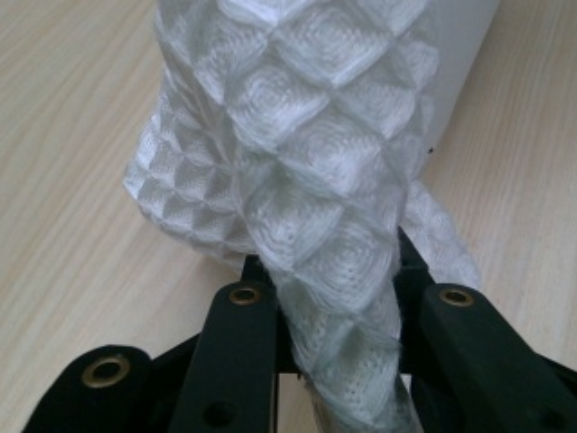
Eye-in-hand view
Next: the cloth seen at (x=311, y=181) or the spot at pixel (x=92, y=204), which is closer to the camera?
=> cloth seen at (x=311, y=181)
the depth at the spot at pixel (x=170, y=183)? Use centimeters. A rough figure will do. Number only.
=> 10
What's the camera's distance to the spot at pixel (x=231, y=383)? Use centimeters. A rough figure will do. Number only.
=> 5
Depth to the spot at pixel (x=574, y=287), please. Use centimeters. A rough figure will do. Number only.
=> 15
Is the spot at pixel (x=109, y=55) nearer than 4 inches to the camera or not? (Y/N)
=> N
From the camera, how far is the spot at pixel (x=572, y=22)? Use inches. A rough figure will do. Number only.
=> 8
